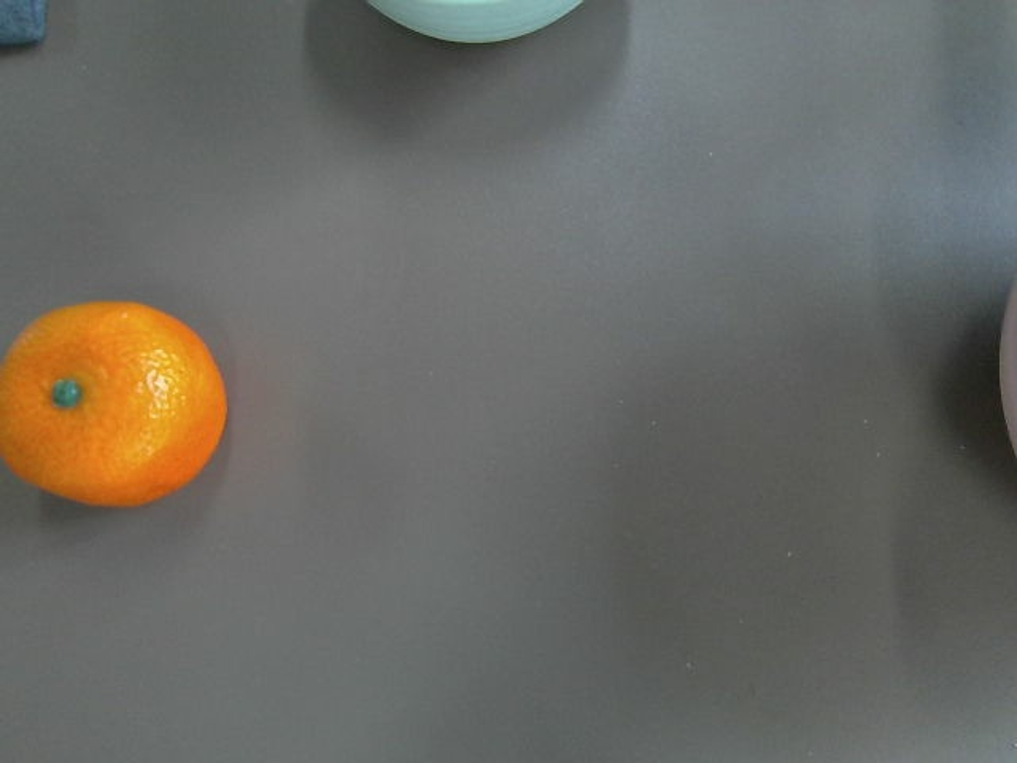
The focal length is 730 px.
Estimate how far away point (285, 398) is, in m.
0.287
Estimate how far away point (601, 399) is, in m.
0.281
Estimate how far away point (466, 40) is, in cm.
28.2
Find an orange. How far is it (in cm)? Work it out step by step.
Pixel: (112, 388)
Edges: (113, 302), (113, 506)
Apparent size = 506 - 302 = 204 px
True size ≈ 6.8 cm
Distance from the camera = focal length · true size / apparent size = 730 · 6.8 / 204 = 24.3 cm
